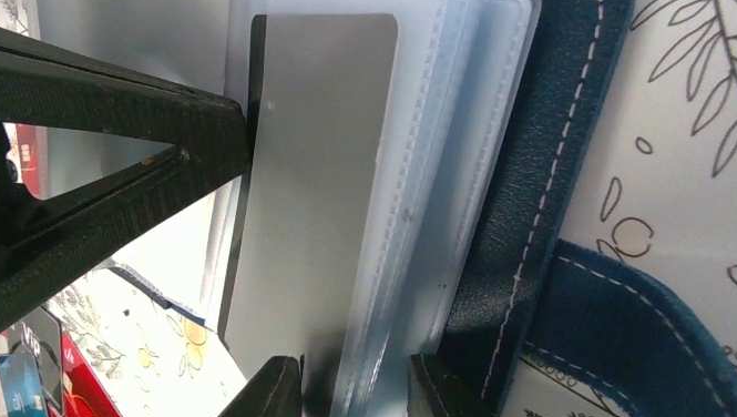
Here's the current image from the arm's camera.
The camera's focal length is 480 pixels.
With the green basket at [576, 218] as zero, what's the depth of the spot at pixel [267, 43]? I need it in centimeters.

I can't find the green basket in this picture.

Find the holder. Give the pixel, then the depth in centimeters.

[544, 162], 8.0cm

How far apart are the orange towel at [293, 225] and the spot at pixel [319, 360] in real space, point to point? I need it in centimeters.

This photo doesn't show any orange towel.

